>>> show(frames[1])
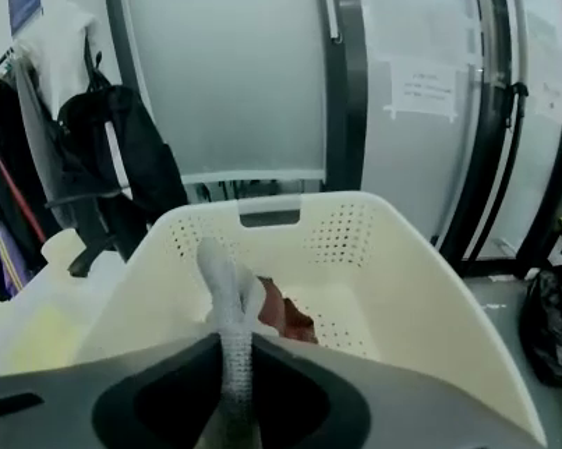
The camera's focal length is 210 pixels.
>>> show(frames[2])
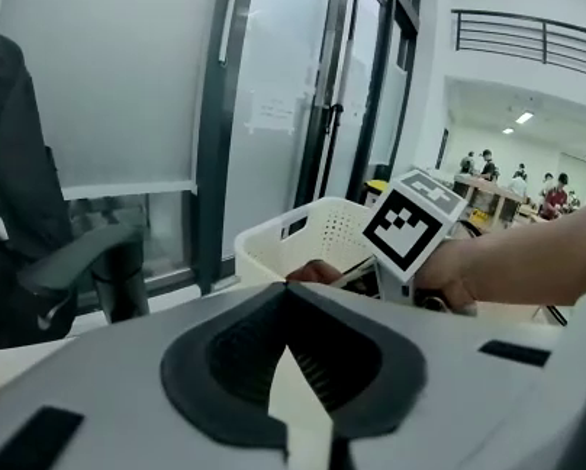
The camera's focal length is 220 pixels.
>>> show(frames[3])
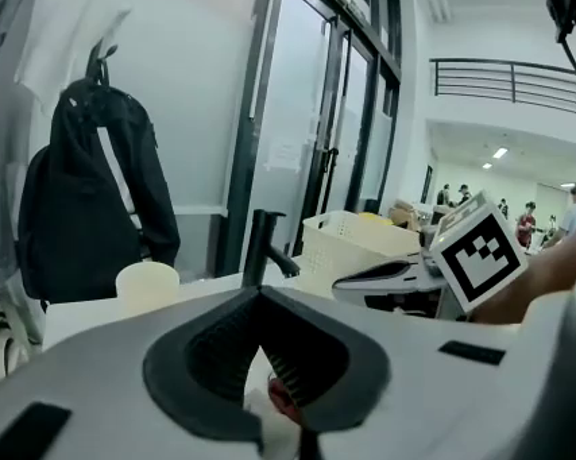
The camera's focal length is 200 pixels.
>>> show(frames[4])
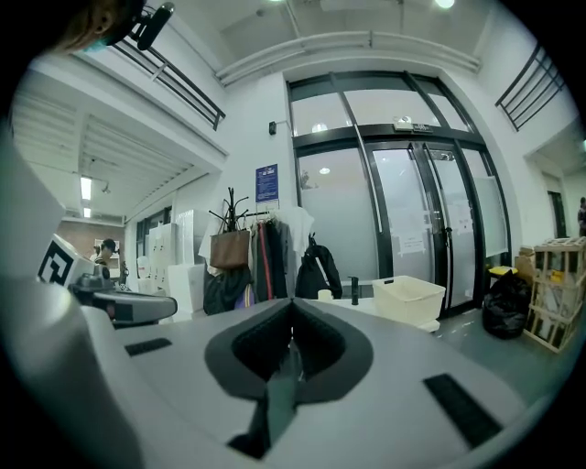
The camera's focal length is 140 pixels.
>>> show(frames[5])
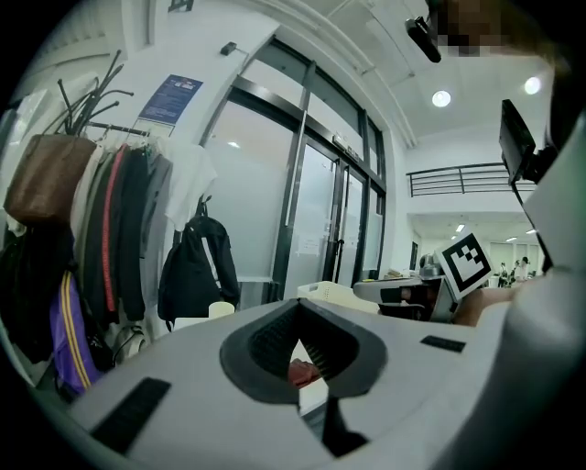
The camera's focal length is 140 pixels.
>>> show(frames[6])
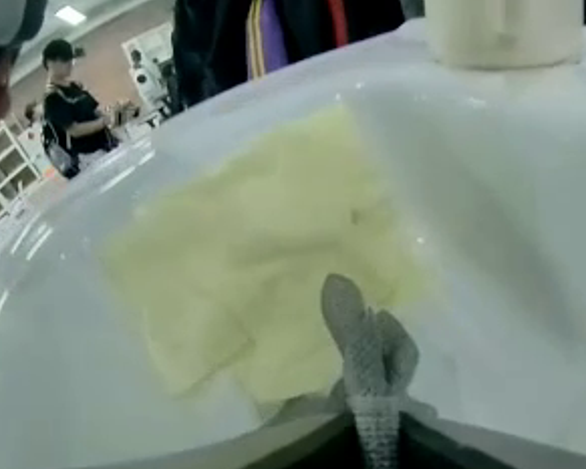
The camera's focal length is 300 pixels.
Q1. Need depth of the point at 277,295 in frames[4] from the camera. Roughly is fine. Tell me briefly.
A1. About 106 cm.

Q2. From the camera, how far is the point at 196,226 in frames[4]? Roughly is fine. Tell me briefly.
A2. Maybe 140 cm.

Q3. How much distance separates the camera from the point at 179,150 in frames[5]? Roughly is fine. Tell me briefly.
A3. 52 cm, roughly.

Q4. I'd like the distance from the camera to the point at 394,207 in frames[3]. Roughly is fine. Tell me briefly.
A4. 276 cm from the camera.

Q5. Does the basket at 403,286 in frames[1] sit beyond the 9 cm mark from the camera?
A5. Yes

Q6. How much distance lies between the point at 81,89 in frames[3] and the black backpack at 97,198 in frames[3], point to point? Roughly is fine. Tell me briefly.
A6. Around 22 cm.

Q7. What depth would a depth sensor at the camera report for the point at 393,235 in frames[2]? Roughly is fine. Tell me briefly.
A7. Roughly 18 cm.

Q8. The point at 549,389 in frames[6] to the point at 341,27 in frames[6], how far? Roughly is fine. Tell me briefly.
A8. 61 cm or so.

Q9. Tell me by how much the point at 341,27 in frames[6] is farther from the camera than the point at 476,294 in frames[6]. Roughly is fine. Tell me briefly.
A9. Roughly 36 cm.

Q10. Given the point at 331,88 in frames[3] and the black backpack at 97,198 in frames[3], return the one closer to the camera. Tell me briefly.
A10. The black backpack at 97,198 in frames[3] is closer to the camera.

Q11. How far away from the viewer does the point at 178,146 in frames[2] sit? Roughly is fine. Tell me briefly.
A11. Approximately 84 cm.

